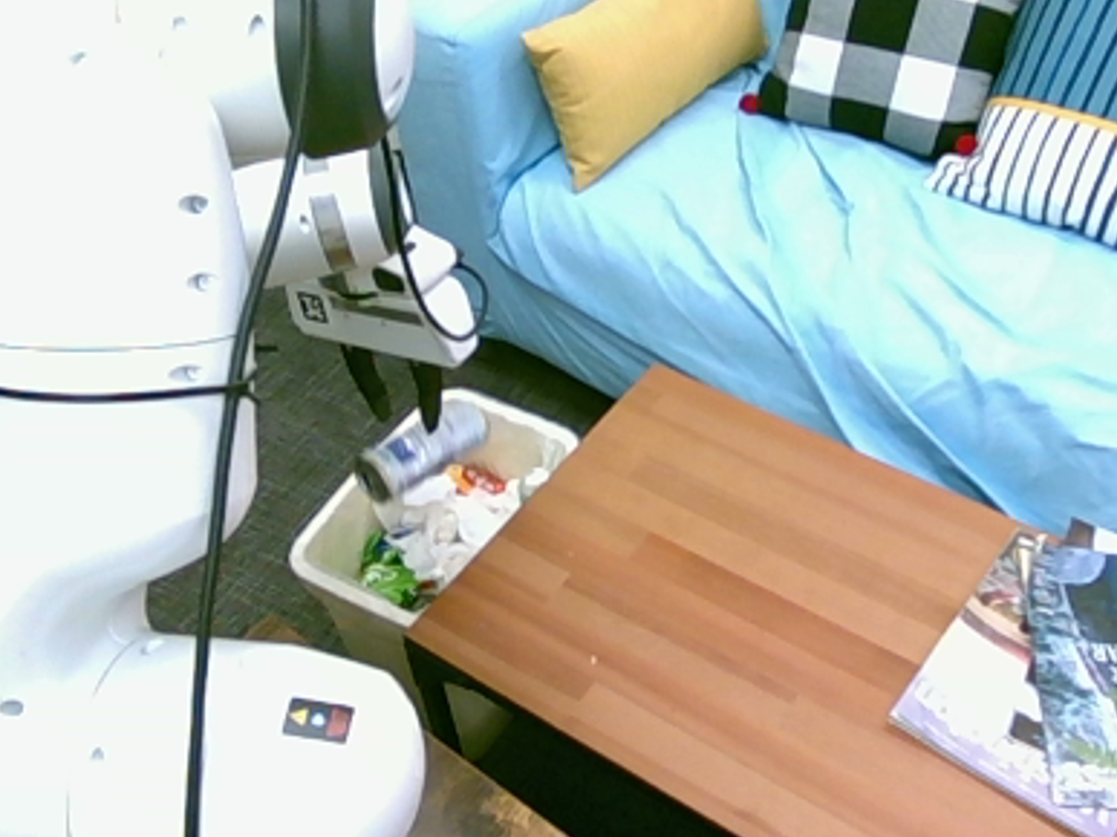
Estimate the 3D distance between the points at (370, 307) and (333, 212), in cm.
18.5
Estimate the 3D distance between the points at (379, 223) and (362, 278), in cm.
12.3
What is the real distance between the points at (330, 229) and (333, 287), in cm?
14.4
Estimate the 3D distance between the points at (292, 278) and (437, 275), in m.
0.142
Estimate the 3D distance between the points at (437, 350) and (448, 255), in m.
0.086
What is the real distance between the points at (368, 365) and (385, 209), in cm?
26.2
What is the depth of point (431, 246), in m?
1.018
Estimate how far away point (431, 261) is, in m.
1.004
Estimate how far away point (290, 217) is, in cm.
87.2
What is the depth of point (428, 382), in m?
1.104
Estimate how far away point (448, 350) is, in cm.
102.8
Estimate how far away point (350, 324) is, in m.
1.079
